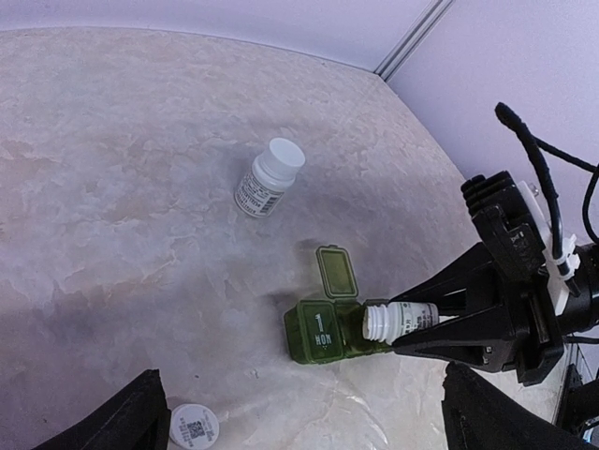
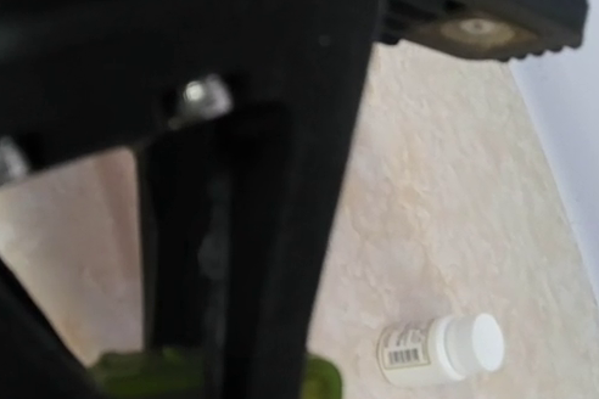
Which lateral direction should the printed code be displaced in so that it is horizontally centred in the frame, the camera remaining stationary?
left
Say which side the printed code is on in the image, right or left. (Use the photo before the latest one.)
left
